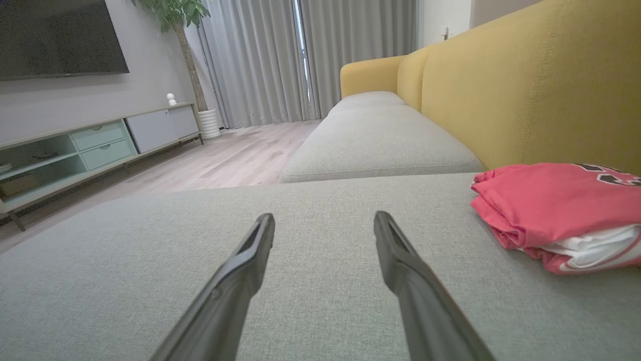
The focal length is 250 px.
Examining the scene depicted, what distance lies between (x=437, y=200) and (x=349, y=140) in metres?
0.472

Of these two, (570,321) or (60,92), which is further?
(60,92)

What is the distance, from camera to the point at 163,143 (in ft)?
7.912

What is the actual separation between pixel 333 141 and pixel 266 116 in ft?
10.969

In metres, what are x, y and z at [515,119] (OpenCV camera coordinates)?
(0.428, -0.179, 0.530)

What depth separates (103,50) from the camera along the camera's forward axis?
2.077m

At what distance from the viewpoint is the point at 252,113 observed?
3831 millimetres

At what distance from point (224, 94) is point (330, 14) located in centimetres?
187.6

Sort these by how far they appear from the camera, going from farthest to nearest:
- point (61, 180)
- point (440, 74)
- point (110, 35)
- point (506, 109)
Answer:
1. point (110, 35)
2. point (61, 180)
3. point (440, 74)
4. point (506, 109)

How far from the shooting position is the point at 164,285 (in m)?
0.264

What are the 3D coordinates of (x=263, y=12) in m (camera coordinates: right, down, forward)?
(-0.757, -2.494, 3.206)

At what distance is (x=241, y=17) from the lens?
3.268 metres

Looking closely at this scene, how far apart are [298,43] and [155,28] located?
169.4 centimetres

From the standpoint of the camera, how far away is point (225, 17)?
10.804 ft

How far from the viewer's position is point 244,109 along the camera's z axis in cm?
382.0

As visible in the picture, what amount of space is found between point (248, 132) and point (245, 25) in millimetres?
1431

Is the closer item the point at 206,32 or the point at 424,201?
the point at 424,201

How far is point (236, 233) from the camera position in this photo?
1.081 ft

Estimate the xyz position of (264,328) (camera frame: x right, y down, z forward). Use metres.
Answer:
(-0.047, 0.107, 0.206)

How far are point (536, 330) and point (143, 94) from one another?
3.367m

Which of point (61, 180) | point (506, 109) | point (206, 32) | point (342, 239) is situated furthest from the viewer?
point (206, 32)

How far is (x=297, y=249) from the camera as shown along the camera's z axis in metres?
0.284
